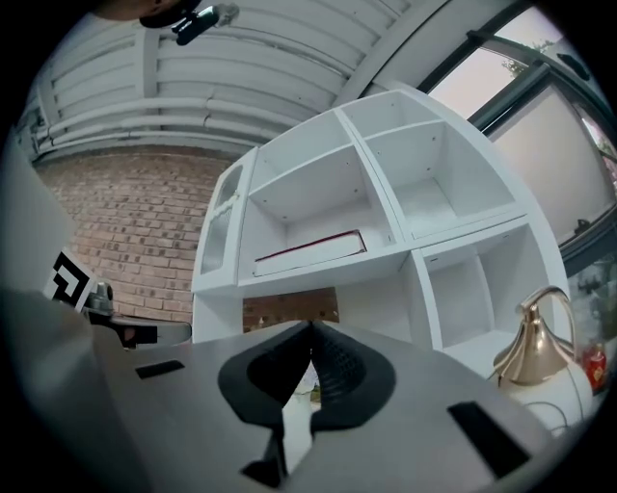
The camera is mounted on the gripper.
Less than 140 centimetres from the camera: is that where point (383, 299) is? Yes or no? Answer: Yes.
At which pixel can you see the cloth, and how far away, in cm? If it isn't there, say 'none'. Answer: none
